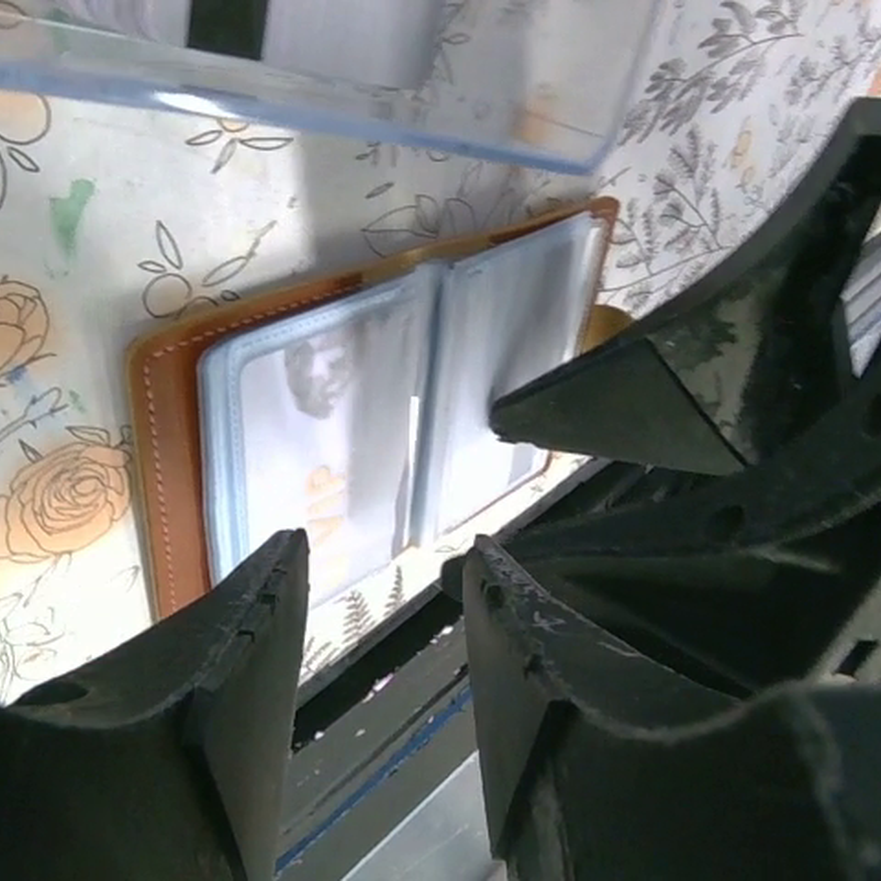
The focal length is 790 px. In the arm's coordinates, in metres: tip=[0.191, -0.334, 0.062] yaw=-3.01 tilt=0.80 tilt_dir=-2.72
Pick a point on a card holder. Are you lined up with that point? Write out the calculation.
Card holder: at (316, 380)
Where the gripper would land, going straight down: (248, 450)
Gap right in the picture ≈ 0.019 m
Gap up in the picture ≈ 0.011 m
Picture right, in the arm's axes = (cos(yaw), sin(yaw)) = (cos(-3.01), sin(-3.01)) = (-0.991, -0.131)
Picture up, in the arm's axes = (-sin(yaw), cos(yaw)) = (0.131, -0.991)
Move = gap right * picture right + gap up * picture up = 0.019 * (-0.991, -0.131) + 0.011 * (0.131, -0.991) = (-0.017, -0.013) m
Target = tip + move = (0.191, -0.334) + (-0.017, -0.013) = (0.174, -0.347) m
Length of the move = sqrt((-0.017)^2 + (-0.013)^2) = 0.021 m
Lined up (within 0.02 m)? 0.021 >= 0.02, so no
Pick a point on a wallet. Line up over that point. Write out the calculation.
Wallet: at (164, 356)
Where the gripper would land, going straight down: (248, 450)
Gap right in the picture ≈ -0.013 m
Gap up in the picture ≈ 0.027 m
Picture right, in the arm's axes = (cos(yaw), sin(yaw)) = (cos(-3.01), sin(-3.01)) = (-0.991, -0.131)
Picture up, in the arm's axes = (-sin(yaw), cos(yaw)) = (0.131, -0.991)
Move = gap right * picture right + gap up * picture up = -0.013 * (-0.991, -0.131) + 0.027 * (0.131, -0.991) = (0.016, -0.025) m
Target = tip + move = (0.191, -0.334) + (0.016, -0.025) = (0.207, -0.359) m
Length of the move = sqrt(0.016^2 + (-0.025)^2) = 0.030 m
Lined up already (within 0.02 m)? 0.030 >= 0.02, so no
